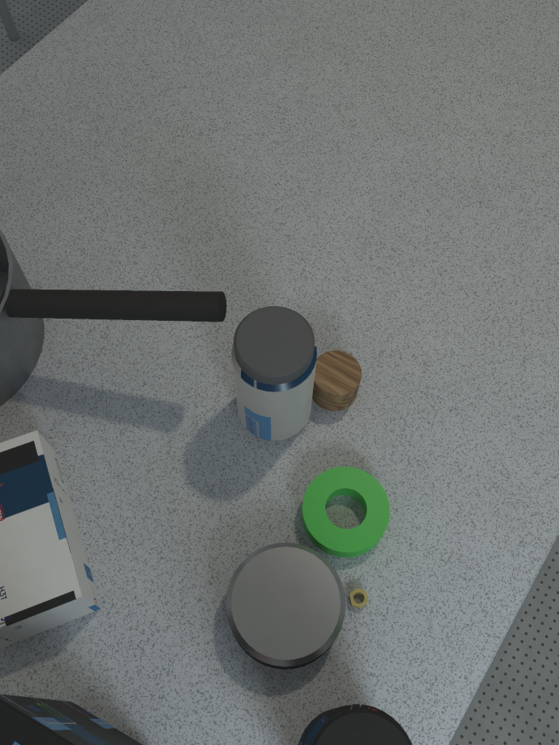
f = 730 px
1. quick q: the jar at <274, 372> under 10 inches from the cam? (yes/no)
No.
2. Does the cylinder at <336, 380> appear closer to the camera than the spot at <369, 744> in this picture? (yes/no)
No.
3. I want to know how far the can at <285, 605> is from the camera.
20.3 inches.
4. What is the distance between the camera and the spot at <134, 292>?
21.1 inches.
